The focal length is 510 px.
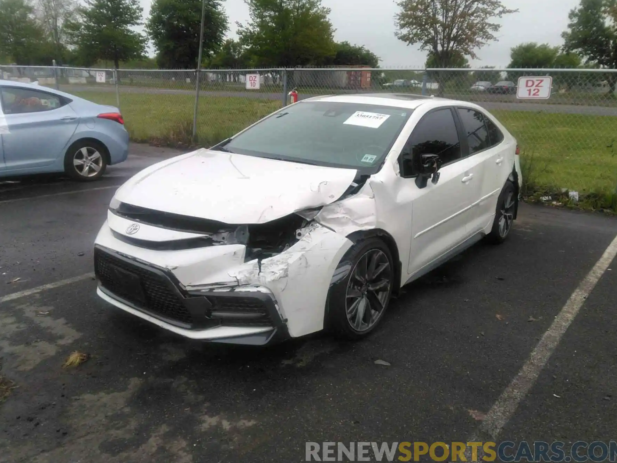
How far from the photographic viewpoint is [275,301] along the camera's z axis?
2.78 m

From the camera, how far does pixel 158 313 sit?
2983 mm

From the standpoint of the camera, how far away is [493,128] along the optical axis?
5.19 meters

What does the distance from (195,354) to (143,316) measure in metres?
0.41

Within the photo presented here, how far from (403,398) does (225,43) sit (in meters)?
64.0

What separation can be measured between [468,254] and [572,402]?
258 cm

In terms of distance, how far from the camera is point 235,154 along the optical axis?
403 cm

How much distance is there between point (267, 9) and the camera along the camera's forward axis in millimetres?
52826

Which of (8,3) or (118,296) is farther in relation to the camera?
(8,3)

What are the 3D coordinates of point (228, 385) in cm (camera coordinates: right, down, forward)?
(-45, 87, 289)

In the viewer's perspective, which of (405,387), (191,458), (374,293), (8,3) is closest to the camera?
(191,458)

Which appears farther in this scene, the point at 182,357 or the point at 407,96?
the point at 407,96

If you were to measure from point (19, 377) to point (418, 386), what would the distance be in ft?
7.52

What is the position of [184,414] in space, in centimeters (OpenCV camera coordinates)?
(-64, 95, 264)

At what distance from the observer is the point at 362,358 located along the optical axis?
3.22 meters

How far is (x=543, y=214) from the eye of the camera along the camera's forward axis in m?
6.97

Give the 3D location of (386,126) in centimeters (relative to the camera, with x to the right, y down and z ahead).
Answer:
(61, -82, 395)

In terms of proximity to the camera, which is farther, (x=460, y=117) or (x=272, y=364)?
(x=460, y=117)

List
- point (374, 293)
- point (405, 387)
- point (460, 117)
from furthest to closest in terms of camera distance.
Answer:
point (460, 117) → point (374, 293) → point (405, 387)

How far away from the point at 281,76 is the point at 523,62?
264 feet

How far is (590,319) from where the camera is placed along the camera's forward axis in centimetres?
383

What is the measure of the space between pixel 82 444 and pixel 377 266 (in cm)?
200

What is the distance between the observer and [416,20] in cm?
3129
